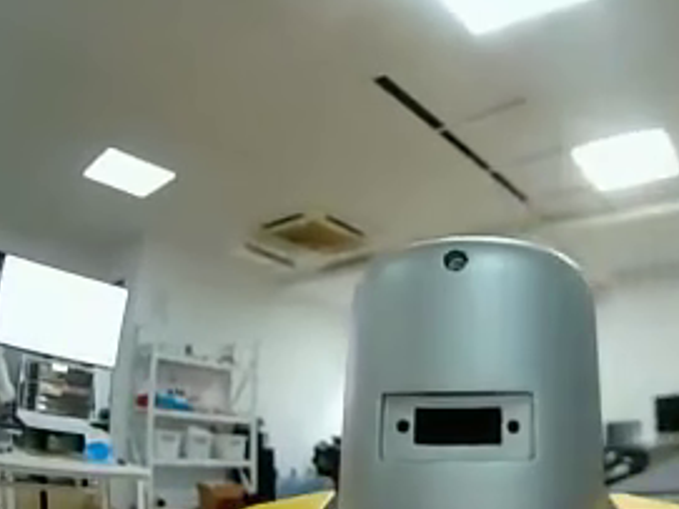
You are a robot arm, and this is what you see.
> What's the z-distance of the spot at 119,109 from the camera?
3.01m
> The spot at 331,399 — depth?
5.62m
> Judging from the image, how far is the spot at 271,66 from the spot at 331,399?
3.91m
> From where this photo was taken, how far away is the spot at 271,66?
2.63m
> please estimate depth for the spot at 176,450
4.23m
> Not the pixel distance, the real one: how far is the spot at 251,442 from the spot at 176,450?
0.85m
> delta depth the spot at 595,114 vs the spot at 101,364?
0.54m
